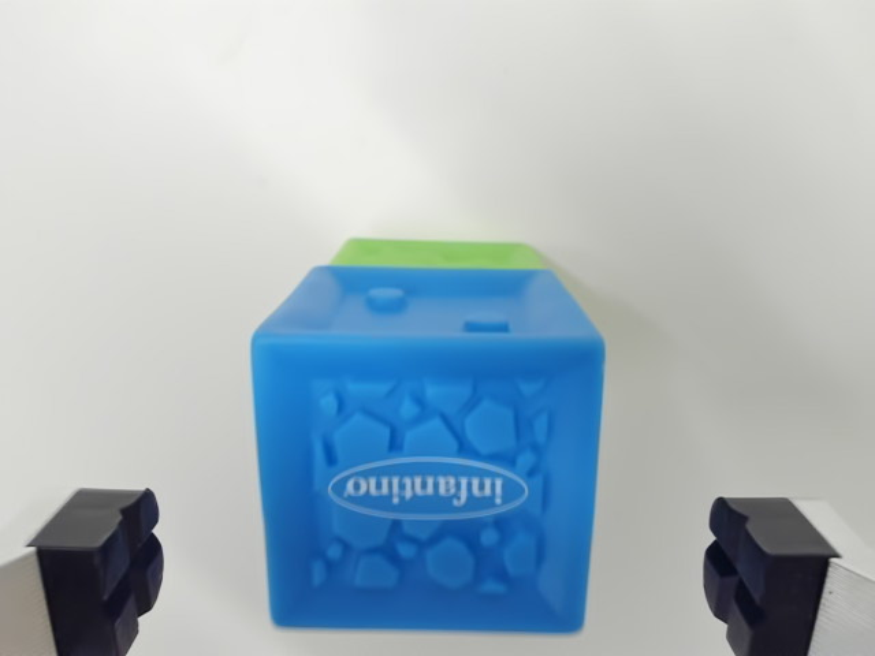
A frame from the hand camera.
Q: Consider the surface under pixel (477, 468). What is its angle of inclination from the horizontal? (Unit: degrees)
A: 3
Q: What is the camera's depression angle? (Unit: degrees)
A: 73
